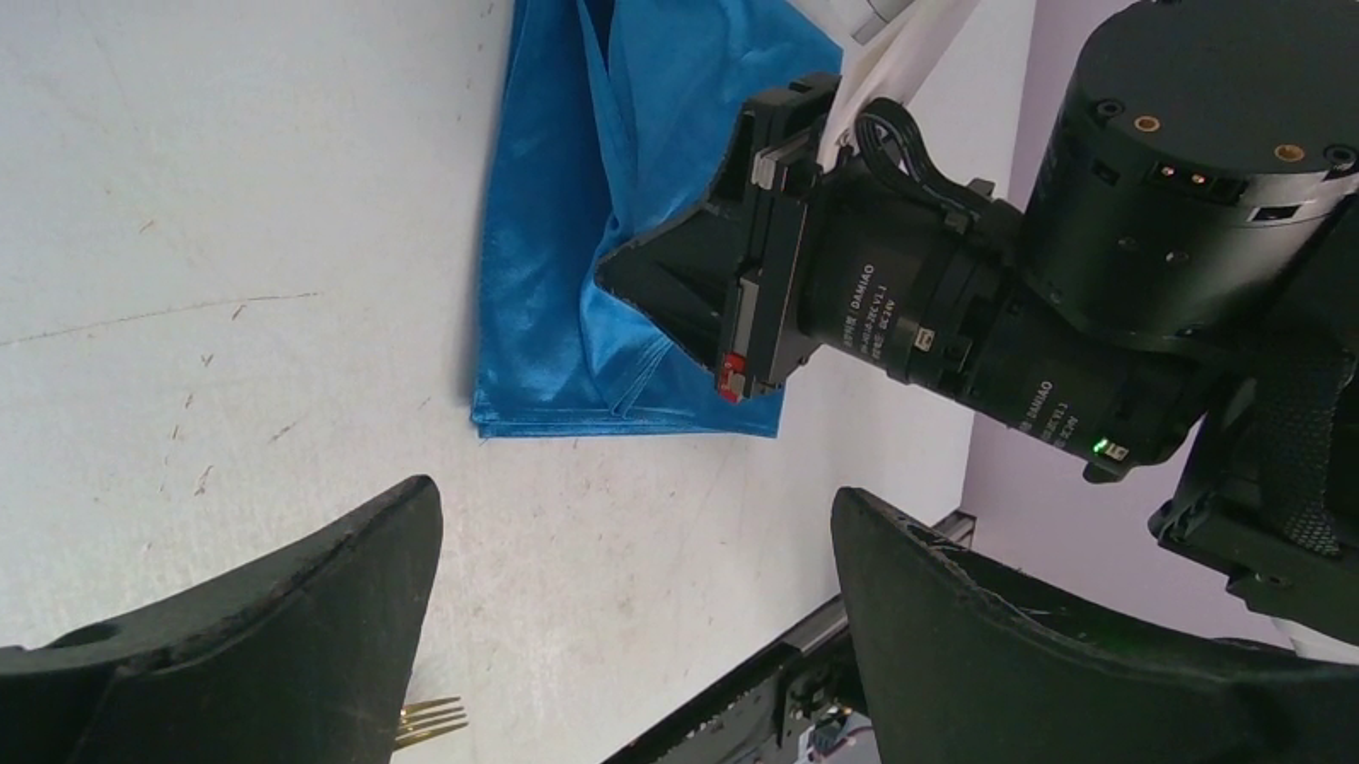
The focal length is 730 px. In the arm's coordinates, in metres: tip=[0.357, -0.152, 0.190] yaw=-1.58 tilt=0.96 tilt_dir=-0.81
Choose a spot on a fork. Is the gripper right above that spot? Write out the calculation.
Fork: pixel (432, 717)
Spot straight below the gripper: (288, 368)
Gap right in the picture ≈ 0.043 m
Gap up in the picture ≈ -0.176 m
Picture right, in the arm's axes = (cos(yaw), sin(yaw)) = (cos(-1.58), sin(-1.58)) = (-0.009, -1.000)
Picture up, in the arm's axes = (-sin(yaw), cos(yaw)) = (1.000, -0.009)
Move = gap right × picture right + gap up × picture up = 0.043 × (-0.009, -1.000) + (-0.176) × (1.000, -0.009) = (-0.176, -0.041) m
New position = tip + move = (0.357, -0.152) + (-0.176, -0.041) = (0.181, -0.193) m
Length of the move = √((-0.176)² + (-0.041)²) = 0.181 m
Lined up (within 0.02 m)? 0.181 ≥ 0.02, so no
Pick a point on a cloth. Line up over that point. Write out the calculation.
Cloth: pixel (633, 75)
Spot straight below the gripper: (288, 368)
Gap right in the picture ≈ 0.158 m
Gap up in the picture ≈ 0.114 m
Picture right, in the arm's axes = (cos(yaw), sin(yaw)) = (cos(-1.58), sin(-1.58)) = (-0.009, -1.000)
Picture up, in the arm's axes = (-sin(yaw), cos(yaw)) = (1.000, -0.009)
Move = gap right × picture right + gap up × picture up = 0.158 × (-0.009, -1.000) + 0.114 × (1.000, -0.009) = (0.113, -0.159) m
New position = tip + move = (0.357, -0.152) + (0.113, -0.159) = (0.470, -0.311) m
Length of the move = √(0.113² + (-0.159)²) = 0.195 m
Lined up before the move (within 0.02 m)? 0.195 ≥ 0.02, so no
